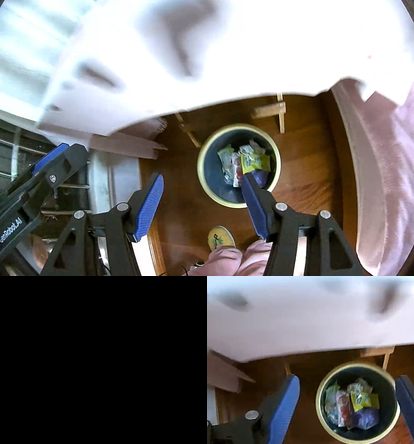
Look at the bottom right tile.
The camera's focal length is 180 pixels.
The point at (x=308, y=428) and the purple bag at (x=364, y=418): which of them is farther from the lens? That would be the point at (x=308, y=428).
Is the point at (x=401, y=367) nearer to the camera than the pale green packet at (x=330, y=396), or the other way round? The nearer one is the pale green packet at (x=330, y=396).
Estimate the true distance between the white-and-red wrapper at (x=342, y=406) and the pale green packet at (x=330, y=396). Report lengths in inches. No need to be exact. Around 2 inches.
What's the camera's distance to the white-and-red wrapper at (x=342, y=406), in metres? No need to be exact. About 0.61 metres.
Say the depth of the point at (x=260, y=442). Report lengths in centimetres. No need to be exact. 8 centimetres or so.
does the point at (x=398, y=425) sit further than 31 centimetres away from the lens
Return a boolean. true
